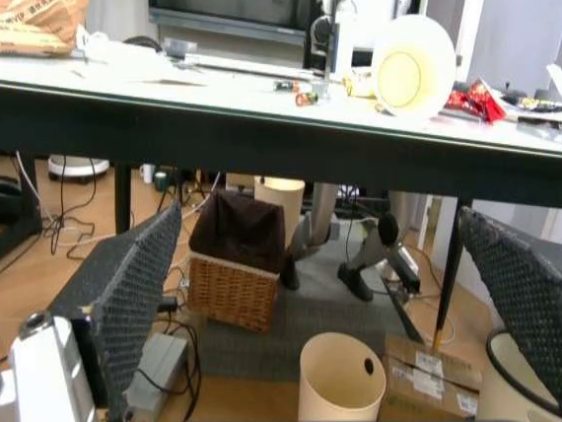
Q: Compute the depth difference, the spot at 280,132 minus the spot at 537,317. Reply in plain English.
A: The spot at 280,132 sits 0.196 m further back.
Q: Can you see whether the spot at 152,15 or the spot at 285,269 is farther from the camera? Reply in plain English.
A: I'd go with the spot at 152,15.
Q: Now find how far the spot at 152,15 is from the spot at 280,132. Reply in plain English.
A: About 2.470 m.
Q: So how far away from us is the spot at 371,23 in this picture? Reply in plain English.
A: Looks like 1.084 m.
